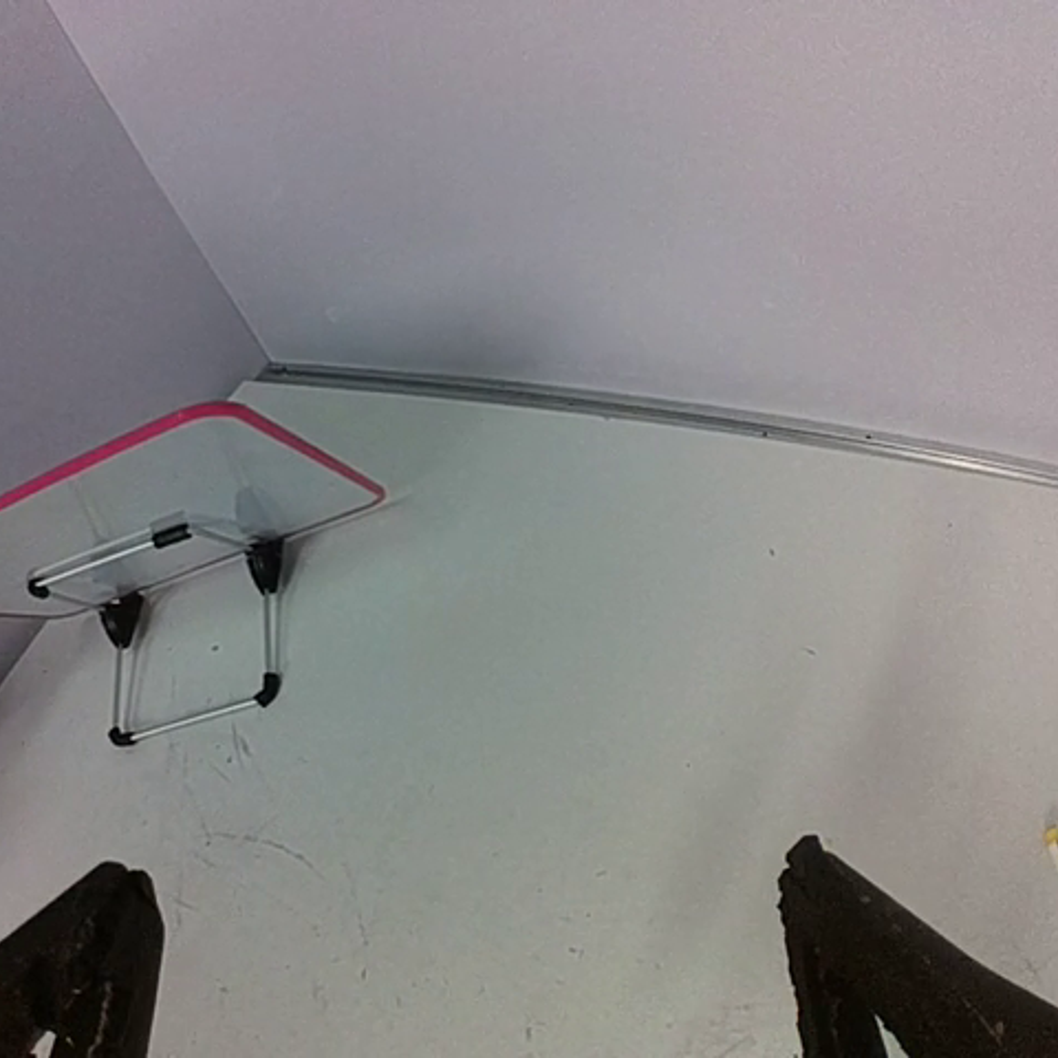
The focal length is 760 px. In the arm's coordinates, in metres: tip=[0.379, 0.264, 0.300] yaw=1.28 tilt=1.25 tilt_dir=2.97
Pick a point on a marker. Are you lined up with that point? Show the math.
Marker: pixel (1054, 832)
Going straight down, the gripper lands at: (684, 1045)
Gap right in the picture: about 0.206 m
Gap up in the picture: about 0.057 m
Picture right, in the arm's axes = (cos(yaw), sin(yaw)) = (cos(1.28), sin(1.28)) = (0.287, 0.958)
Picture up, in the arm's axes = (-sin(yaw), cos(yaw)) = (-0.958, 0.287)
Move = gap right * picture right + gap up * picture up = 0.206 * (0.287, 0.958) + 0.057 * (-0.958, 0.287) = (0.005, 0.214) m
Goal = tip + move = (0.379, 0.264) + (0.005, 0.214) = (0.384, 0.478) m
Distance to move = sqrt(0.005^2 + 0.214^2) = 0.214 m
Lined up (within 0.02 m)? 0.214 >= 0.02, so no
